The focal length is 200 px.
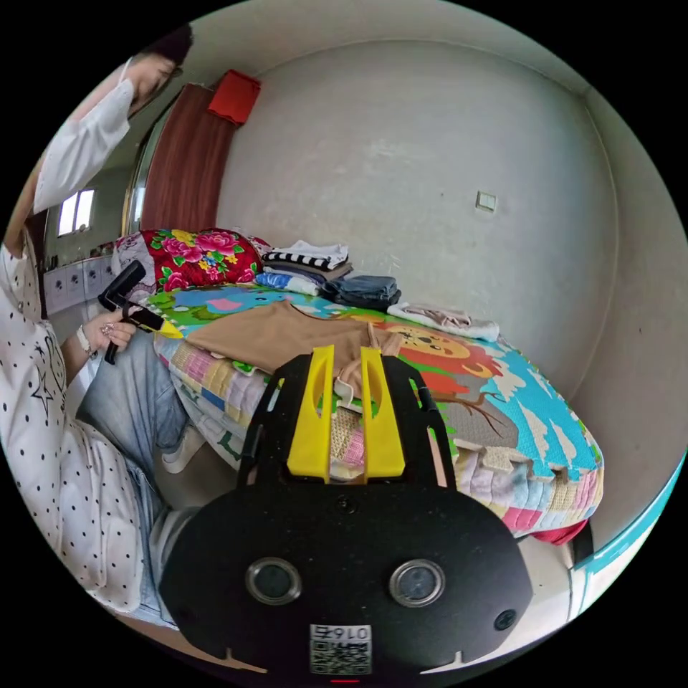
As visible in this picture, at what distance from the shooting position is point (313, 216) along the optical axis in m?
1.490

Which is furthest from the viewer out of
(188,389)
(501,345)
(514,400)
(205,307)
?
(501,345)

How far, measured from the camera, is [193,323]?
0.570m

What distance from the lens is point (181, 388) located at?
0.539 m

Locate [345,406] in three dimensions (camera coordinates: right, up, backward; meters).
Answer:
(-0.003, -0.098, -0.346)

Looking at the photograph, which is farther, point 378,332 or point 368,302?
point 368,302

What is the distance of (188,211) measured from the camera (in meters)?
1.402

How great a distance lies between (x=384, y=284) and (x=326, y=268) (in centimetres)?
38.1

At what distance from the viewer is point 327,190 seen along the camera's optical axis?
1.367 m

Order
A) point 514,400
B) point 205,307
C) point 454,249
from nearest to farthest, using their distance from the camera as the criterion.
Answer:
1. point 514,400
2. point 205,307
3. point 454,249

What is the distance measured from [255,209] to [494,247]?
7.140 ft

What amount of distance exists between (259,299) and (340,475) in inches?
37.45

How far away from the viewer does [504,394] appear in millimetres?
414

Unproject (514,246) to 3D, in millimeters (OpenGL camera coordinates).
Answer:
(1198, 746, -1016)

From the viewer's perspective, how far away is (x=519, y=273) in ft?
3.506

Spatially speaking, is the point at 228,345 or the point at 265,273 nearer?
the point at 228,345

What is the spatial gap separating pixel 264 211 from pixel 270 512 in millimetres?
2268

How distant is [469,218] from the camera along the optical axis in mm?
1084

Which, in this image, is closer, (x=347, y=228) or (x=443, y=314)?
(x=443, y=314)

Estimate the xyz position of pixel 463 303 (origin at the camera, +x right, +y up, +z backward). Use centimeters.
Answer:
(85.8, 35.0, -131.8)

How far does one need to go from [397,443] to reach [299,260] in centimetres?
135.1

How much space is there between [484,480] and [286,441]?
35.7 cm

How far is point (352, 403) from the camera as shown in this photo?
33.7 centimetres
